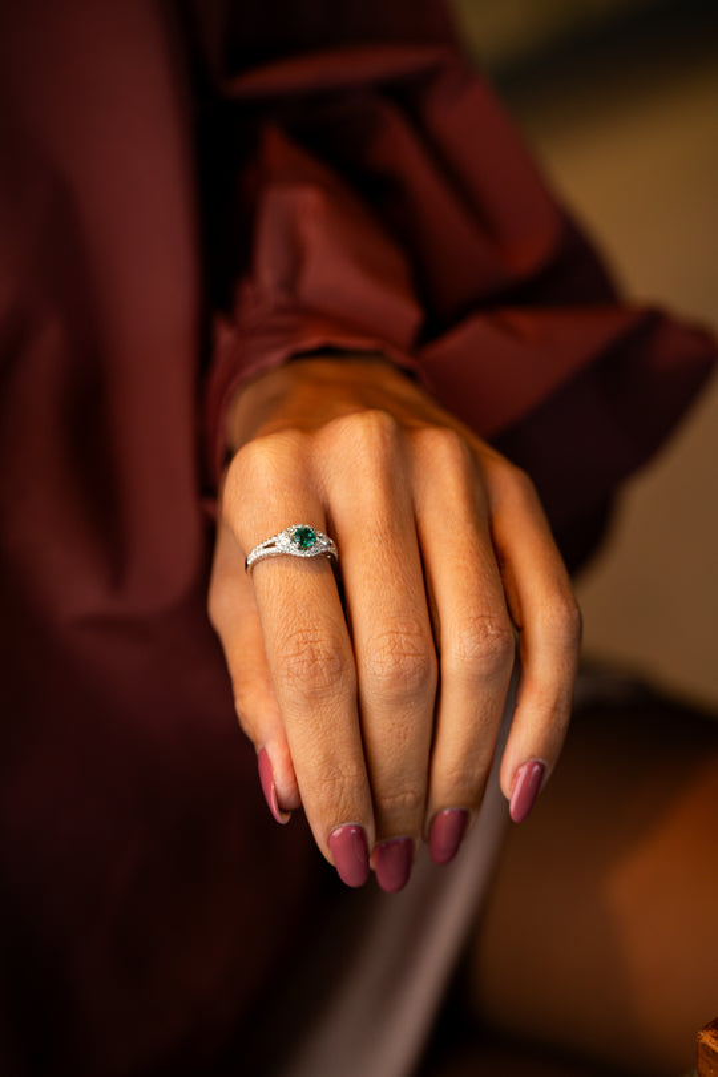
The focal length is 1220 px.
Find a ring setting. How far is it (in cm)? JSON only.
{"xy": [294, 545], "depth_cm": 25.4}
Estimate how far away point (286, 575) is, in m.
0.26
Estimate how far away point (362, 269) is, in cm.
35.1
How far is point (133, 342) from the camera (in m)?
0.36
